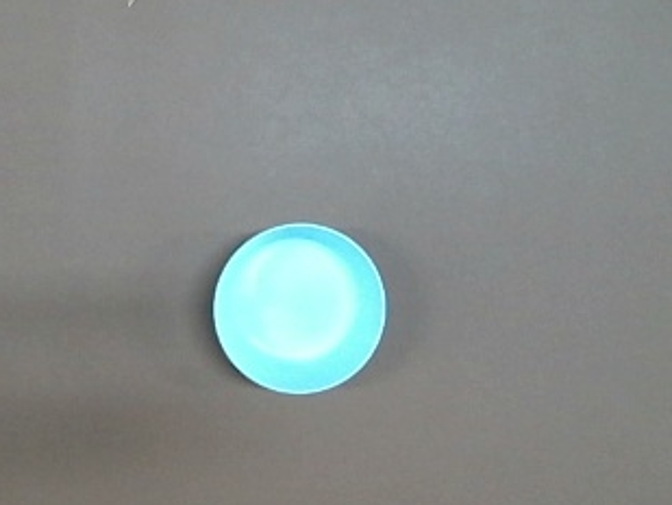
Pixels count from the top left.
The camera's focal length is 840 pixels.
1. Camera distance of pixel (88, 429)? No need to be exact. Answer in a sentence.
Pixel (88, 429) appears at a camera distance of 0.62 m.
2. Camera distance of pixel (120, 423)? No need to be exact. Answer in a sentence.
Pixel (120, 423) appears at a camera distance of 0.62 m.
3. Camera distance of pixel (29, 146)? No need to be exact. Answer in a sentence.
Pixel (29, 146) appears at a camera distance of 0.60 m.
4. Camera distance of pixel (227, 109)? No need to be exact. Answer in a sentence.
Pixel (227, 109) appears at a camera distance of 0.61 m.
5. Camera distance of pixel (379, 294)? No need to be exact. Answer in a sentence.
Pixel (379, 294) appears at a camera distance of 0.61 m.
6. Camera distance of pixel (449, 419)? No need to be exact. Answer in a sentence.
Pixel (449, 419) appears at a camera distance of 0.65 m.
